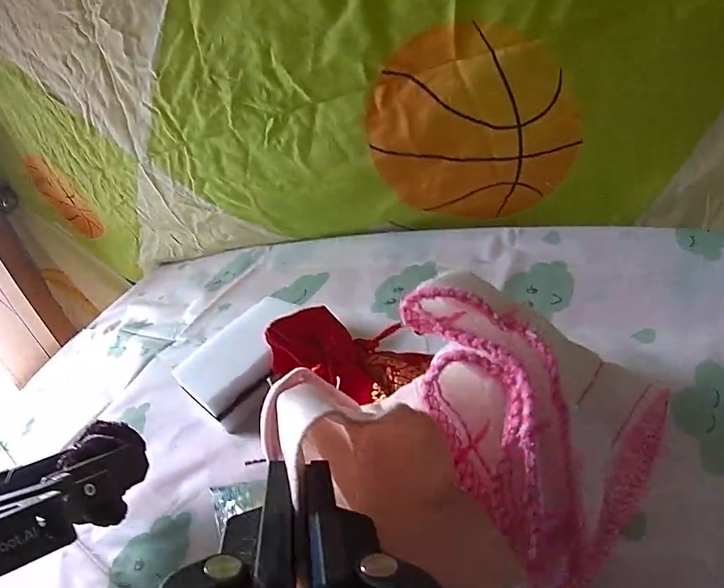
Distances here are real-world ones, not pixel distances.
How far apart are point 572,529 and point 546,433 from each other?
32 millimetres

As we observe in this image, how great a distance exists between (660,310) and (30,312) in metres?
0.884

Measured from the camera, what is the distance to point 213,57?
31.2cm

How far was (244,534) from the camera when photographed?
0.086 m

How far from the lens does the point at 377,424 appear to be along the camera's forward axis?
121mm

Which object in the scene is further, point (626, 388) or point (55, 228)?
point (55, 228)

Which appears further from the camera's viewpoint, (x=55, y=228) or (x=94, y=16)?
(x=55, y=228)

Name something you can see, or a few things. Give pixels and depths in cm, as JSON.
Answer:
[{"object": "pink cloth", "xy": [407, 463], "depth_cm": 11.6}]

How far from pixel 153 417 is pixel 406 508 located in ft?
0.754

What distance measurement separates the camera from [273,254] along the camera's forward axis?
45.0 centimetres

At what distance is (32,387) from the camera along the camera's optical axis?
40.2cm

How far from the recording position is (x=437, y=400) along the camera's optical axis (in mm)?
125

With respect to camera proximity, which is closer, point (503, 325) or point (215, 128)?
point (503, 325)

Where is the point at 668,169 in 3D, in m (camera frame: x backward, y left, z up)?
(-0.252, -0.207, 0.089)

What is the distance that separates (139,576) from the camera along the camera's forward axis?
0.171 m

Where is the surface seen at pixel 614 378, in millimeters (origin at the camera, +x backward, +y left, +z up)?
(-166, -104, -30)

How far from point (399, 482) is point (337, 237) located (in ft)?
1.049

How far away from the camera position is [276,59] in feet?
0.966
